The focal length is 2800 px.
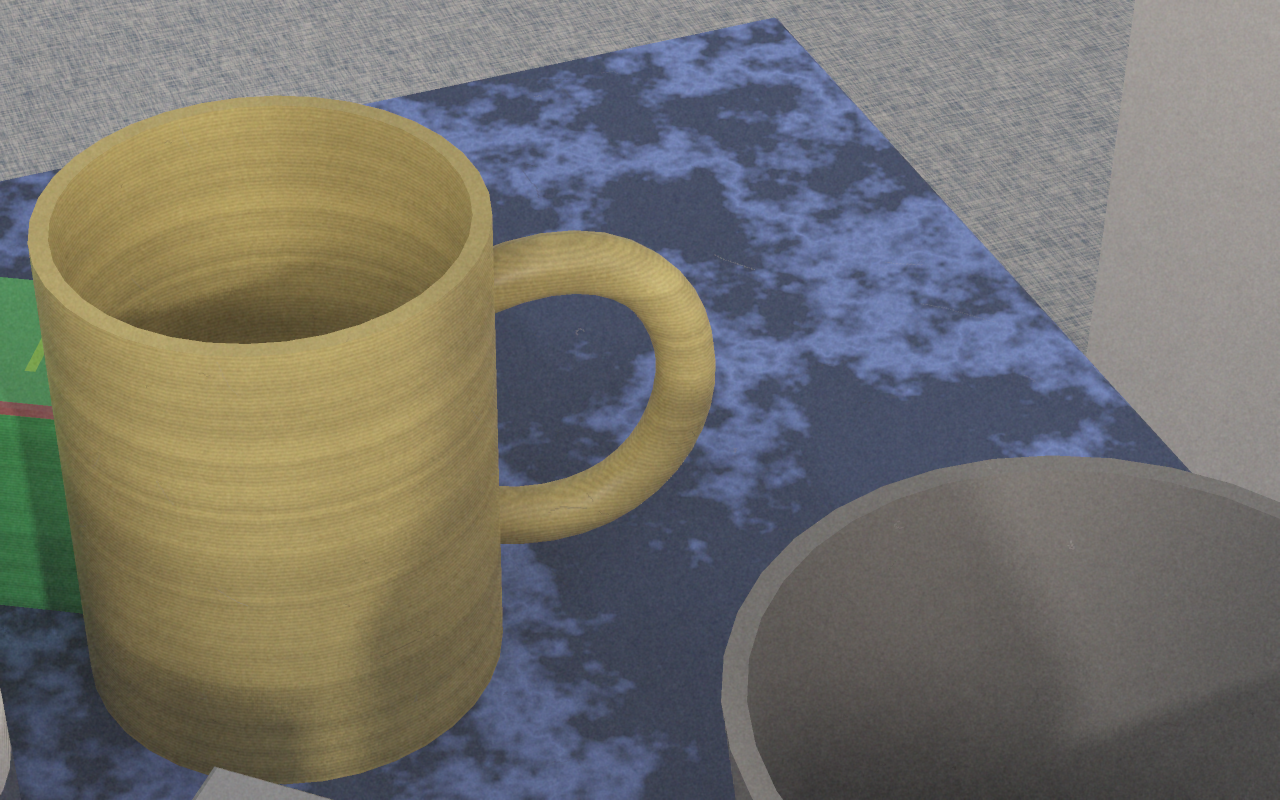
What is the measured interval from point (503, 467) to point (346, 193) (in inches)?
2.97

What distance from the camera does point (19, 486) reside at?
46.2 centimetres

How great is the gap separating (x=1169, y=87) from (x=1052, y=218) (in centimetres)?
42.0

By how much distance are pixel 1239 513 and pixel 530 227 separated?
245 millimetres

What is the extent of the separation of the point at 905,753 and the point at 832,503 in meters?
0.134

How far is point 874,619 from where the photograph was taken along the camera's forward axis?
0.359 metres

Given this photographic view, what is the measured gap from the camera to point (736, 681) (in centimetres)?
32.6

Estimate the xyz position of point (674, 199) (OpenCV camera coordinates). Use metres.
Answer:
(0.007, -0.042, 0.581)

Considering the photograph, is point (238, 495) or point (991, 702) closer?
point (991, 702)

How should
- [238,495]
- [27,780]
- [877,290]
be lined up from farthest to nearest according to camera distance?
[877,290]
[27,780]
[238,495]

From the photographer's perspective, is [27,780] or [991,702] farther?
[27,780]

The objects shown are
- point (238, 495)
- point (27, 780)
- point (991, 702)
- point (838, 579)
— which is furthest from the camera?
point (27, 780)

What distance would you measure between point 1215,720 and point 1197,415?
1143mm

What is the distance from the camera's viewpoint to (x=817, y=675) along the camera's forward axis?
1.161 feet

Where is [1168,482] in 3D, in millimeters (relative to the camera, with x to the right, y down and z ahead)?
(67, 10, 356)

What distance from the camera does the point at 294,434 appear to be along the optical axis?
40.4cm

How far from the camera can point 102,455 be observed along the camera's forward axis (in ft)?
1.367

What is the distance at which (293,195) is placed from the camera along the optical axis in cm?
45.8

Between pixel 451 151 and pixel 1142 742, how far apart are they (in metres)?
0.143

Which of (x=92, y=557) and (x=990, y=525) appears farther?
(x=92, y=557)

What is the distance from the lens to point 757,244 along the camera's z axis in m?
0.568

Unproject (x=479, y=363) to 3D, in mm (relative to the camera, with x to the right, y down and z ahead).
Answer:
(-24, -6, 425)

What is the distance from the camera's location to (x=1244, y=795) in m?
0.369
